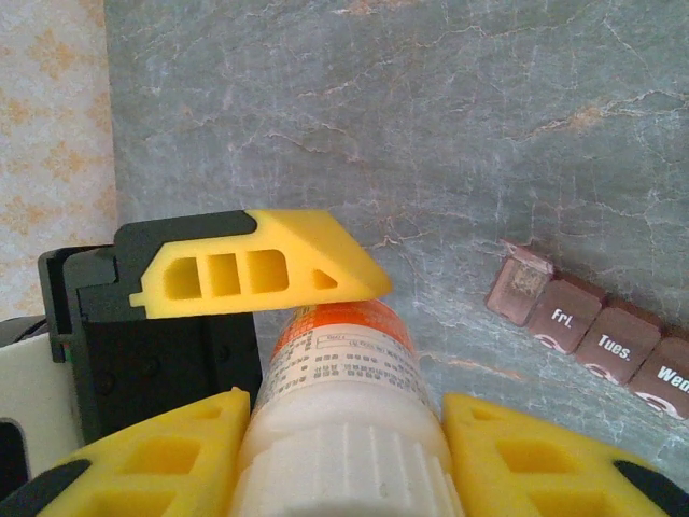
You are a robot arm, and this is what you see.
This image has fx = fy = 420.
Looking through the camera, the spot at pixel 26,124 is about 54.7 centimetres away.
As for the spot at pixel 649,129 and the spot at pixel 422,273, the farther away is the spot at pixel 422,273.
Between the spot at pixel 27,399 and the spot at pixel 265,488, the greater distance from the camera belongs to the spot at pixel 27,399.
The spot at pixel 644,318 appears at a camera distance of 21.4 centimetres.
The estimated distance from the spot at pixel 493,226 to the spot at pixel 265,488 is 23.6 centimetres.
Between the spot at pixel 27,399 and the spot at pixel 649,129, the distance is 27.6 centimetres.
